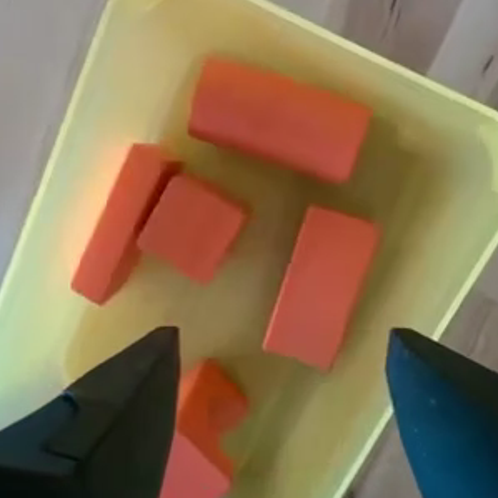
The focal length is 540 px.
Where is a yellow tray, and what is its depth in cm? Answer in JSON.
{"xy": [437, 184], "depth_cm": 21.0}
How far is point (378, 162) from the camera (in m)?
0.211
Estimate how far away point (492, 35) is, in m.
0.198
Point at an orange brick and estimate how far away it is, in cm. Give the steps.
Pixel: (197, 220)
Edge pixels: (172, 263), (215, 188)
Apparent span = sqrt((215 - 172)**2 + (263 - 188)**2) = 86 px
True span ~ 3.1 cm
Distance from the camera = focal length * true span / apparent span = 540 * 3.1 / 86 = 19.5 cm
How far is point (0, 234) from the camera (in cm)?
23.6
